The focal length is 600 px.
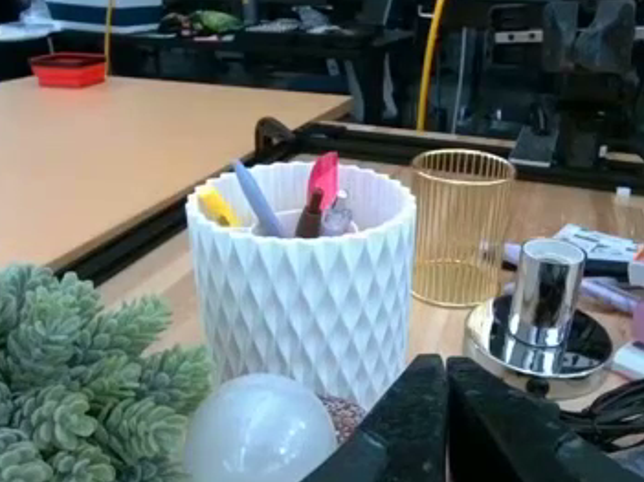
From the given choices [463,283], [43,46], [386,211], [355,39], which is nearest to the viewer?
[386,211]

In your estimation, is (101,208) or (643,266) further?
(101,208)

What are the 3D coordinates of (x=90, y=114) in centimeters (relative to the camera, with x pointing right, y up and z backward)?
(-38.3, 20.9, -104.2)

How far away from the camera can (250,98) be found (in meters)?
1.197

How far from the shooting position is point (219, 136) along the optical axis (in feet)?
2.973

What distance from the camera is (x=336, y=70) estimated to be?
100.61 inches

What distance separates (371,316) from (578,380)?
5.94 inches

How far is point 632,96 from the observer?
0.619 m

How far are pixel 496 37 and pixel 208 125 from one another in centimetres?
53.9

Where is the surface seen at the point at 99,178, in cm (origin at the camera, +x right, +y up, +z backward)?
(-25.9, 7.2, -72.9)

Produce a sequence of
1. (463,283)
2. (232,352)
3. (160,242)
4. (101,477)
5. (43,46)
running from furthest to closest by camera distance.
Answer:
1. (43,46)
2. (160,242)
3. (463,283)
4. (232,352)
5. (101,477)

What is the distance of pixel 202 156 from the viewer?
2.667 ft

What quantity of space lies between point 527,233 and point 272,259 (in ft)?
1.243

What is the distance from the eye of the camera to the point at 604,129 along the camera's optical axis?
66.6cm

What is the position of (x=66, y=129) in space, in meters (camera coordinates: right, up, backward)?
(-0.383, 0.167, -0.945)

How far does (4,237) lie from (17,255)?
0.150 feet

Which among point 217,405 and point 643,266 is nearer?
point 217,405

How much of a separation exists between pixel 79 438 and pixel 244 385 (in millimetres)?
66

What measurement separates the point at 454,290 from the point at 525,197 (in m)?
0.267

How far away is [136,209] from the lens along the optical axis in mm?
633

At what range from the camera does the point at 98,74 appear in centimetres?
131.6

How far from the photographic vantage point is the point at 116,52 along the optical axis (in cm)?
236.2

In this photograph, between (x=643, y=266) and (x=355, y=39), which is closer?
(x=643, y=266)
